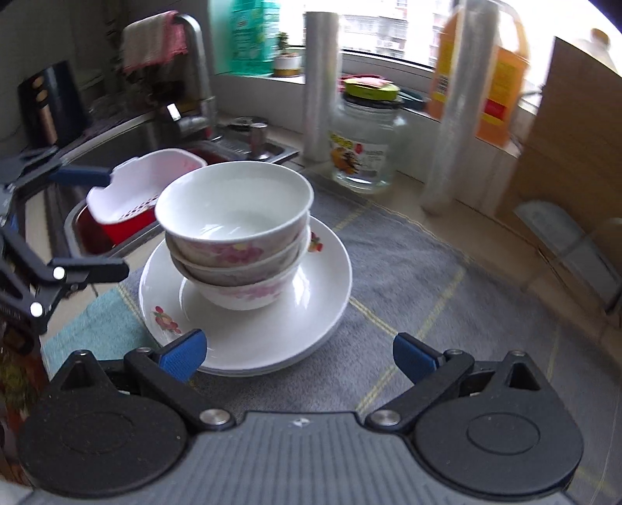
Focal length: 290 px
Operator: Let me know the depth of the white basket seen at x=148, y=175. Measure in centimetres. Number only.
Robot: 50.4
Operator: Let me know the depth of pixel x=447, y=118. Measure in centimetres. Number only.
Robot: 28.5
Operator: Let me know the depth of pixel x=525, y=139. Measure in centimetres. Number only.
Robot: 23.1
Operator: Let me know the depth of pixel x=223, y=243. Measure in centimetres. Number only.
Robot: 15.9
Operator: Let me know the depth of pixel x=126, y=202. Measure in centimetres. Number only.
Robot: 48.8
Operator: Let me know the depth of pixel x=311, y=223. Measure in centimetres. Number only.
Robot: 28.2
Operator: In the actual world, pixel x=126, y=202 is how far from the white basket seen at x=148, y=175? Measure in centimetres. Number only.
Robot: 7.1
